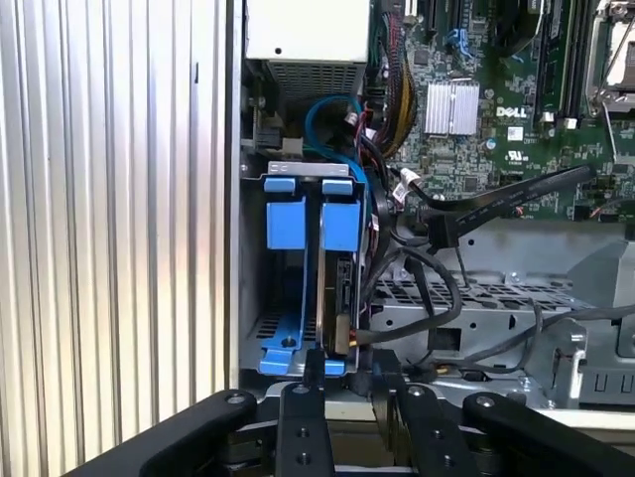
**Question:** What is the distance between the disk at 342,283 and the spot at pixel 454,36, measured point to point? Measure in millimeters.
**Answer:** 233 millimeters

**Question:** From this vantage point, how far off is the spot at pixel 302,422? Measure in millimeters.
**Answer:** 96 millimeters

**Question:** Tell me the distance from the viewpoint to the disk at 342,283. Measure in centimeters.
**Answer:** 22.7 centimeters

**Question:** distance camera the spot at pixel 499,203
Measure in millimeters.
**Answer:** 334 millimeters

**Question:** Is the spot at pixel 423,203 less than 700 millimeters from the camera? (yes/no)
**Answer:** yes

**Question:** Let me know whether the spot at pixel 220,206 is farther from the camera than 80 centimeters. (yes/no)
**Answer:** no

